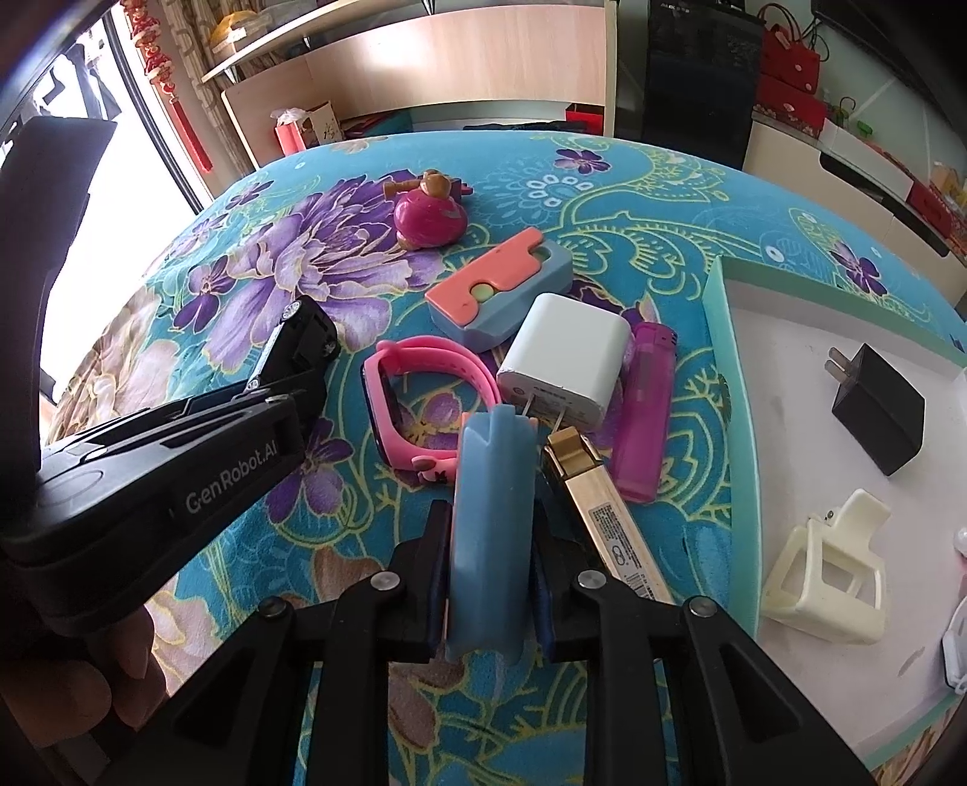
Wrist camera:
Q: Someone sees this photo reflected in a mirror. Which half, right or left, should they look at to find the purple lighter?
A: Left.
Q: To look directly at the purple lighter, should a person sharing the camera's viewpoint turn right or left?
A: Right.
